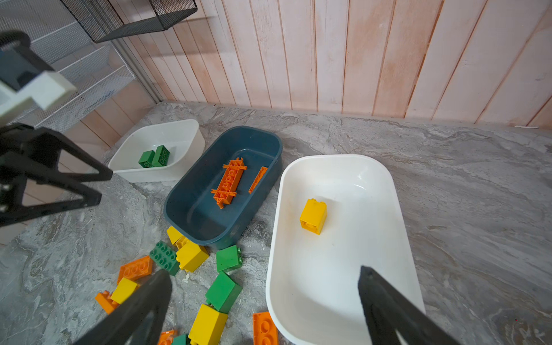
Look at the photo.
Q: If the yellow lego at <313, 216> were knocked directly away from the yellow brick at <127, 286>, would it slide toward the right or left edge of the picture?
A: right
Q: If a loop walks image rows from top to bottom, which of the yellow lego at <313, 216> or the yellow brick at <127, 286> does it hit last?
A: the yellow brick
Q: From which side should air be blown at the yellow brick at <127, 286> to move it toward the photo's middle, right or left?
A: left
